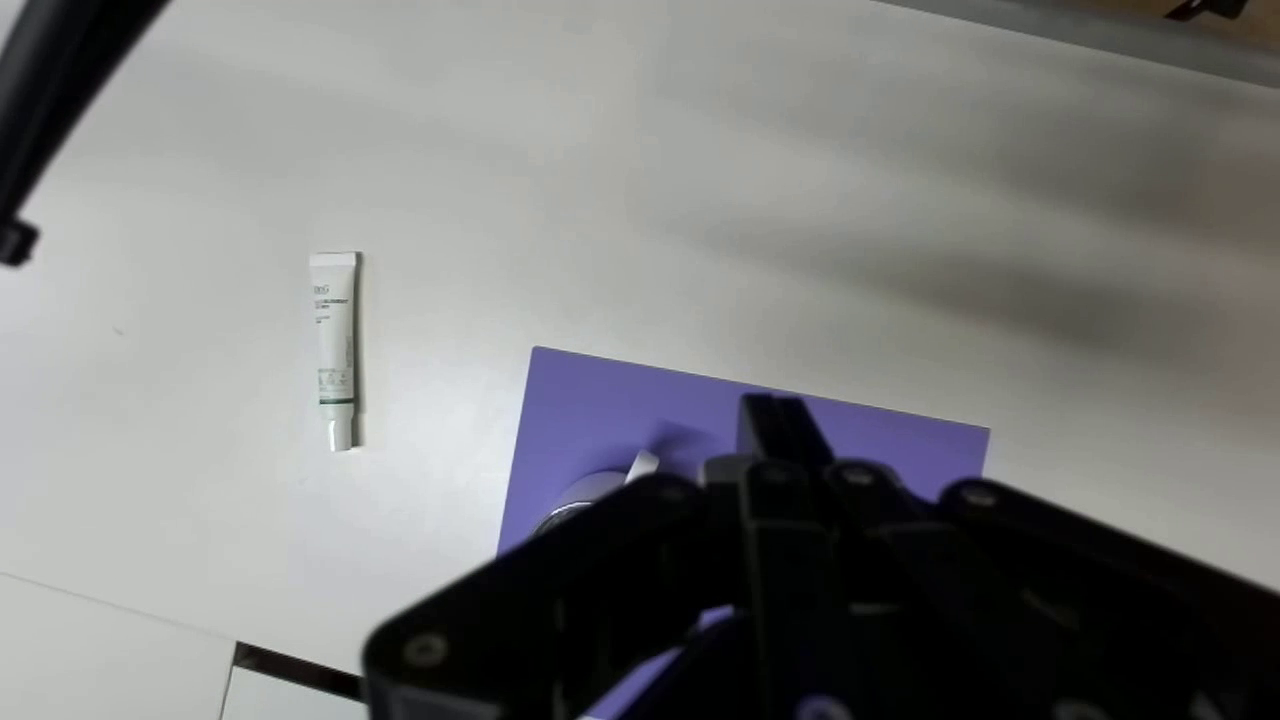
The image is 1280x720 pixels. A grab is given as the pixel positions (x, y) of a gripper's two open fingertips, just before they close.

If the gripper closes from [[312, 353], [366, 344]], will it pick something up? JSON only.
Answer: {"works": true}

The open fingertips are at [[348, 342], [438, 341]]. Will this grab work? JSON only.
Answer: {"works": false, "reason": "finger_hits_object"}

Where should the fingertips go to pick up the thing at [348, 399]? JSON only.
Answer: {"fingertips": [[315, 376], [369, 366]]}

